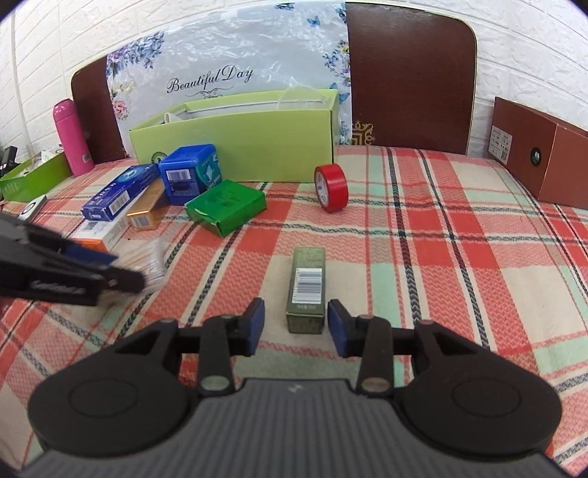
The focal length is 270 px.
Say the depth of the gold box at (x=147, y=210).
Around 10.3 inches.
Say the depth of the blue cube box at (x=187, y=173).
Around 10.8 inches.
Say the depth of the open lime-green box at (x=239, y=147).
Around 12.0 inches.
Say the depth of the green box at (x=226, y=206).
Around 10.1 inches.
